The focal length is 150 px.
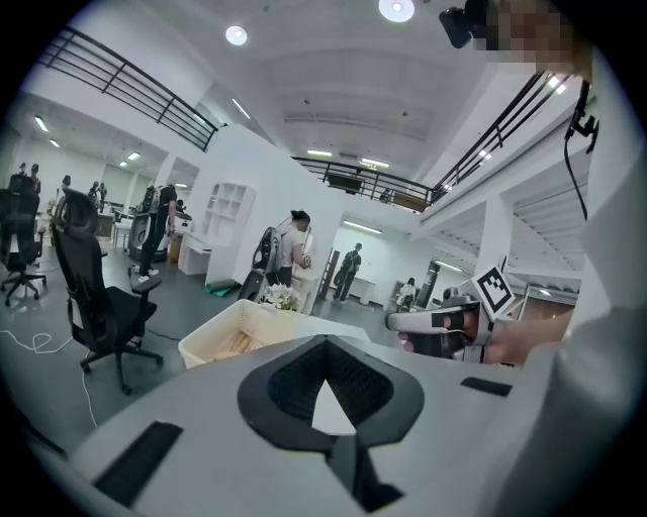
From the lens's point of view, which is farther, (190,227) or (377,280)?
(377,280)

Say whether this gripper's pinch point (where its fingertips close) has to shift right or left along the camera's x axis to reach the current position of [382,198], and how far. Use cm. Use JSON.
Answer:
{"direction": "right", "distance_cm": 159.3}

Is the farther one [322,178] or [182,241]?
[322,178]

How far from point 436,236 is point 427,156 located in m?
3.245

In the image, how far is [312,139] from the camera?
5806mm

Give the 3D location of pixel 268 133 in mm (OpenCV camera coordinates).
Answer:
(-2130, -5015, 4791)

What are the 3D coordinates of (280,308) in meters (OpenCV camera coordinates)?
(-0.219, 0.247, 0.762)

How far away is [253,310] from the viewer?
593mm

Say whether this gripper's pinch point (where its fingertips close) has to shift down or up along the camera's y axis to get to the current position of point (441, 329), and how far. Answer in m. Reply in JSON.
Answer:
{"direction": "down", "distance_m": 0.036}

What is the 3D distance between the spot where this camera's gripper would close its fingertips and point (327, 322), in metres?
0.913

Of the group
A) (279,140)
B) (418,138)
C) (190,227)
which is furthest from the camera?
(279,140)

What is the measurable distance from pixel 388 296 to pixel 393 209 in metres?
2.628

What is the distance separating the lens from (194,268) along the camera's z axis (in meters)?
2.442

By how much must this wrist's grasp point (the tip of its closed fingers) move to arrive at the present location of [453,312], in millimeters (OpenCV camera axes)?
(167, 15, 53)

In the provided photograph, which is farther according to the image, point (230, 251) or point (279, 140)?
point (279, 140)

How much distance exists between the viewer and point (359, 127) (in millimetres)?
4525

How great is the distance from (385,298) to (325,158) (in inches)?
256.31

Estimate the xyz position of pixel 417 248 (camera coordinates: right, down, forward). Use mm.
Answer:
(2974, -391, 4385)

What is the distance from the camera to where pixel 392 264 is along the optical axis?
4.522 metres

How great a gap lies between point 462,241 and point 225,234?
5571mm

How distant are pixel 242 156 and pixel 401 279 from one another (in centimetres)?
540.5

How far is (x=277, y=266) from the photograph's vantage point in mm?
1437

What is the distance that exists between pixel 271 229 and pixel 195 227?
2956 millimetres

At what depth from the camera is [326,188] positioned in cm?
237.8

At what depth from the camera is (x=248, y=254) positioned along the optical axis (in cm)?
266.5

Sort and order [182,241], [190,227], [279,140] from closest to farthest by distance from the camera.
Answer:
[182,241]
[190,227]
[279,140]

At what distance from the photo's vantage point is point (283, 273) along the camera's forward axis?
151.6 cm
